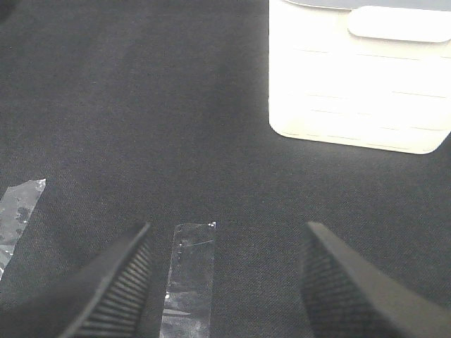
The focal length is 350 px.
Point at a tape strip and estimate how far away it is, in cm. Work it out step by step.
Position in the image: (191, 275)
Opposite edges: (168, 278), (213, 281)
Apparent span = √((213 − 168)² + (281 − 278)²) = 45 px
Physical span ≈ 4.5 cm
Depth = focal length × physical span / apparent span = 350 × 4.5 / 45 = 35.0 cm
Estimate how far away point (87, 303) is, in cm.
7.1
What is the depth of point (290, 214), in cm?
39.3
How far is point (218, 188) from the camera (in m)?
0.415
